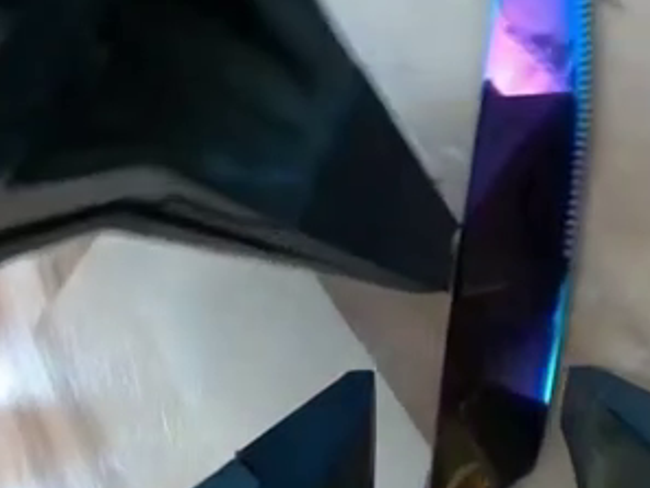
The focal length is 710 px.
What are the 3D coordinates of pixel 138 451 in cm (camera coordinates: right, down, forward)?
(-4.4, 5.0, 17.4)

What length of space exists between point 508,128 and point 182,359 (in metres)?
0.094

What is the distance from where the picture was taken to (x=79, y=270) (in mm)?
203

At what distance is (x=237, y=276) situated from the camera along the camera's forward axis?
6.38 inches

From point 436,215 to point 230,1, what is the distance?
0.155ft

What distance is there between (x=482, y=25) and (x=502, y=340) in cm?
5.9

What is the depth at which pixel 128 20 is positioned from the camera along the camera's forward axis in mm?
92

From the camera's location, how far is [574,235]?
0.367 feet

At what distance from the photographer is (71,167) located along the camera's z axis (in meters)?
0.089

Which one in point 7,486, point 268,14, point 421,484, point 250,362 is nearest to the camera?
point 268,14

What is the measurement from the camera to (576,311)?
11.0 centimetres

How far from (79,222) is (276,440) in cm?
5.6

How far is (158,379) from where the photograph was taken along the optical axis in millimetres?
174

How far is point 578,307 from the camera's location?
0.361 ft

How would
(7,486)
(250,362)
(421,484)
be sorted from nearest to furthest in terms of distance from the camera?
(421,484)
(250,362)
(7,486)

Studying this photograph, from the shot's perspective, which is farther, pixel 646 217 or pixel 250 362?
pixel 250 362

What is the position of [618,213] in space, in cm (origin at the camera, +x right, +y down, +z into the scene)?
(4.7, -0.5, 10.8)

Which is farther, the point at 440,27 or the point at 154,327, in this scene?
the point at 154,327

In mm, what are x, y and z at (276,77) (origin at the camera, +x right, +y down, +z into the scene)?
(-6, -24, 105)

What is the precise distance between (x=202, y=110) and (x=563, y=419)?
6.8 cm

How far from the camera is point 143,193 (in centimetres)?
10.0
